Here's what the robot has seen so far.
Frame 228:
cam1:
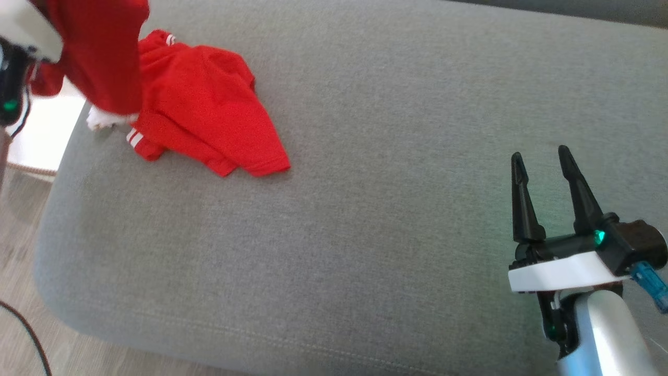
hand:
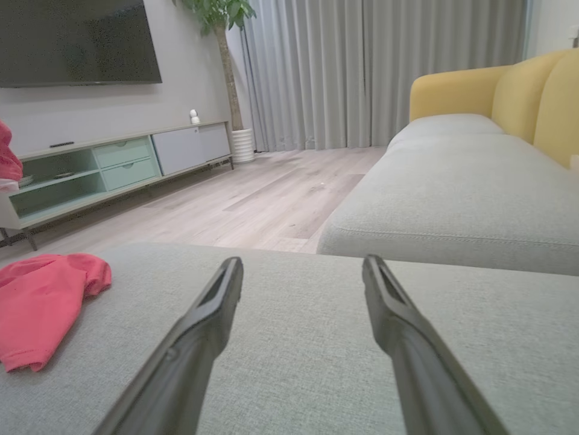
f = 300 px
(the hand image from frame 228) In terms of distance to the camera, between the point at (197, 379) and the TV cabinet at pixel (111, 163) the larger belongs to the TV cabinet at pixel (111, 163).
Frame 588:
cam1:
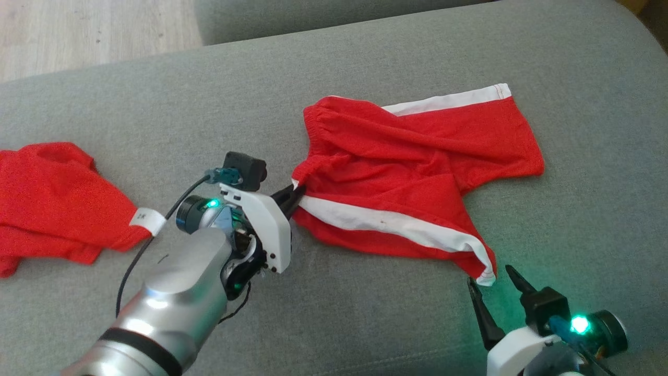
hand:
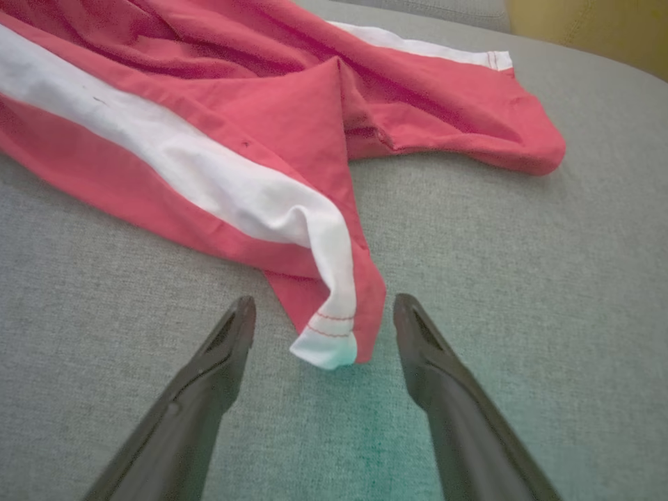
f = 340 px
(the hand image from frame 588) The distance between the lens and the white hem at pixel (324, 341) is 0.11 m.
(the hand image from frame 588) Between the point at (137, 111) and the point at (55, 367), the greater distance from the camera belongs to the point at (137, 111).
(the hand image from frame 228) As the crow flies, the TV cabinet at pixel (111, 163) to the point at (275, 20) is 2.72 m.
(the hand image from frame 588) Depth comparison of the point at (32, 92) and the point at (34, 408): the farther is the point at (32, 92).
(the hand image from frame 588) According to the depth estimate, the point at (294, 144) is 0.15 m from the camera.
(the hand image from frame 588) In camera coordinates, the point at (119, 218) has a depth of 0.15 m.
